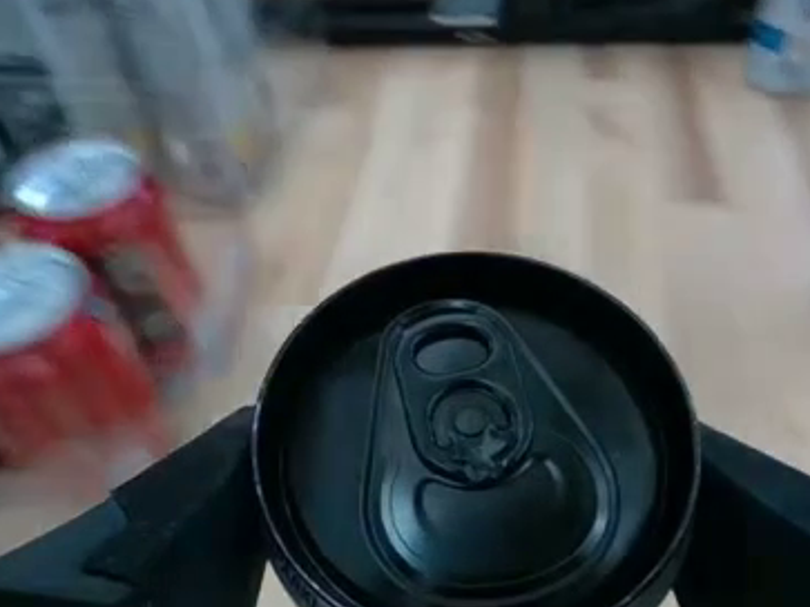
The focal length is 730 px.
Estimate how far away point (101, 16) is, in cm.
42.0
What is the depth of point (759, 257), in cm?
41.7
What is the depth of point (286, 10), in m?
0.69
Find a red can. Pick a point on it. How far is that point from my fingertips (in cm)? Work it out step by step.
Where the fingertips would meet: pixel (464, 447), depth ≈ 11.0 cm
Red can: pixel (85, 199), depth ≈ 29.5 cm
Ahead = object depth − fingertip depth = 29.5 − 11.0 = 18.5 cm
Right of the fingertips ≈ -13.8 cm
Down from the fingertips ≈ -6.9 cm
Straight-line distance = √(ahead² + right² + down²) = √(18.5² + (-13.8)² + (-6.9)²) = 24.1 cm
